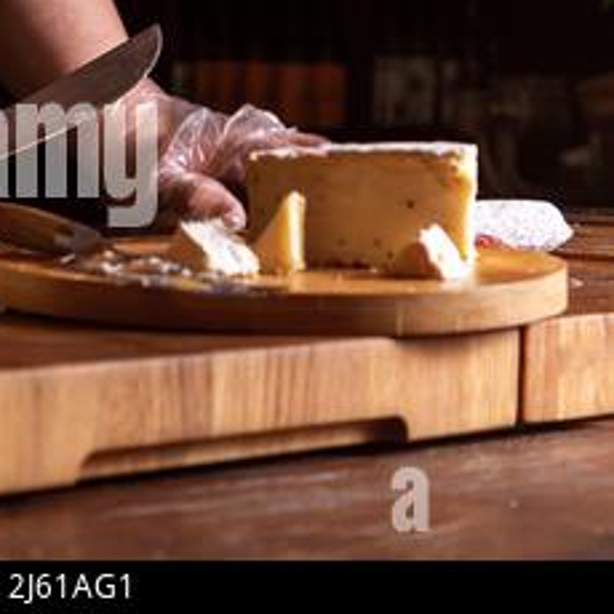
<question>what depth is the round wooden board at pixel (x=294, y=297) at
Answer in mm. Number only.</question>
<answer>1487</answer>
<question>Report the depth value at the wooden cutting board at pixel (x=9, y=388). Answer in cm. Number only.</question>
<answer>134.3</answer>
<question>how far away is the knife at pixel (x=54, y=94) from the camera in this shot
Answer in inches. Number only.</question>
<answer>75.0</answer>
